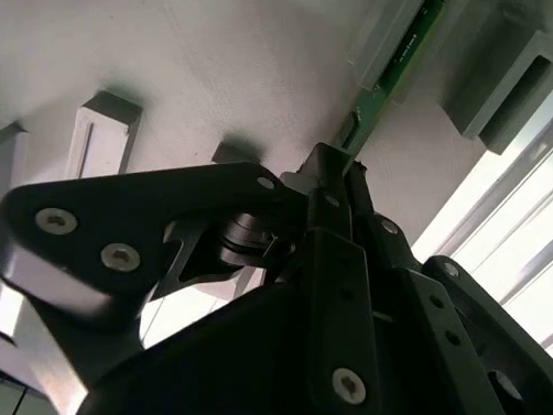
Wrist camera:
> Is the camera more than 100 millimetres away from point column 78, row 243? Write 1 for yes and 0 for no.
0
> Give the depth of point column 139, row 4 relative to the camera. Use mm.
Point column 139, row 4 sits about 139 millimetres away.
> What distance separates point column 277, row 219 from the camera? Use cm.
11.0 centimetres or so.
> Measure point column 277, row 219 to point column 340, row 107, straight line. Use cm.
Around 6.0 centimetres, point to point.
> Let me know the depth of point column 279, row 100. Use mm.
About 152 millimetres from the camera.
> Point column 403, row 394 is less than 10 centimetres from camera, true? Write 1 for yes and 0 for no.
1
